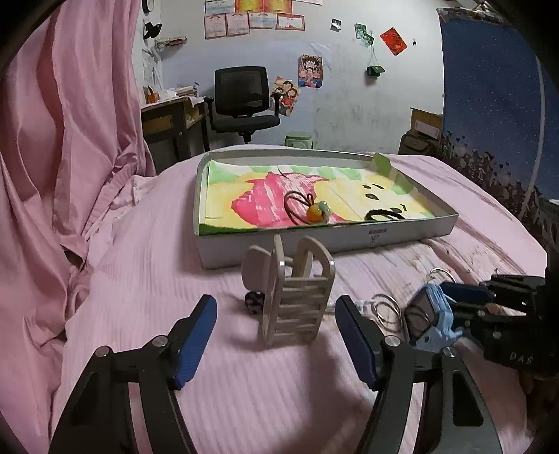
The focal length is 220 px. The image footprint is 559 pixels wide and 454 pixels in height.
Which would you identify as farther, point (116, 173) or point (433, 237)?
point (116, 173)

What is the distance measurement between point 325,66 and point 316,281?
7.803 ft

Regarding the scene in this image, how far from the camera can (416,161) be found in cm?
55.4

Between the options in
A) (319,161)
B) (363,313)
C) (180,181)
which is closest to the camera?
(363,313)

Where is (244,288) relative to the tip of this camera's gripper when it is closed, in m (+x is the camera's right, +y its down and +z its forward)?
(-0.024, 0.000, 0.031)

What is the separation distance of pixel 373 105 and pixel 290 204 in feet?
8.173

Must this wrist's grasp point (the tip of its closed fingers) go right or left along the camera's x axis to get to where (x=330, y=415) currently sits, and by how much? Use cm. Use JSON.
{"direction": "right", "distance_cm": 2.7}

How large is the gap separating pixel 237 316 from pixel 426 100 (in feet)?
10.894

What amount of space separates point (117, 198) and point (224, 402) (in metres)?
0.715

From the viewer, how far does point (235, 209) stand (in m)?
0.253

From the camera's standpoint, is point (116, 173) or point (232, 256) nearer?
point (232, 256)

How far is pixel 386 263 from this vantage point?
0.630 ft

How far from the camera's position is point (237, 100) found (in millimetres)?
1513

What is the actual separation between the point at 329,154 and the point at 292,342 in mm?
378

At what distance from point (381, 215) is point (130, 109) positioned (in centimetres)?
94.3

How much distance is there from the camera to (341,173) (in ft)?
1.256

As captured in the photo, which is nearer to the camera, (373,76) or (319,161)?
(319,161)

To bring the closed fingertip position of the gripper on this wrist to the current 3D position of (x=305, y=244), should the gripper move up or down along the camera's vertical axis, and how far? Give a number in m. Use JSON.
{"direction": "up", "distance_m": 0.034}

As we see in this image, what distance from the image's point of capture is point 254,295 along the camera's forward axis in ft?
0.473

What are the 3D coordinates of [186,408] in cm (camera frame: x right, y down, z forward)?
(-4.7, 8.6, 8.1)

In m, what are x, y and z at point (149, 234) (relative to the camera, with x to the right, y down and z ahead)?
(-0.143, -0.010, 0.214)

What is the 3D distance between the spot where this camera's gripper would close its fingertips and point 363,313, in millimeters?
66

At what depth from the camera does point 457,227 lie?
269 millimetres

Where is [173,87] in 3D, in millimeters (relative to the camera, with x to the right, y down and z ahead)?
(-922, -1397, 1384)

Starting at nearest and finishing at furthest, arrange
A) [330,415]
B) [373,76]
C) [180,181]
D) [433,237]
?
[330,415], [433,237], [180,181], [373,76]

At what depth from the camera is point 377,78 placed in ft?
5.541

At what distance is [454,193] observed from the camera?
0.371 meters
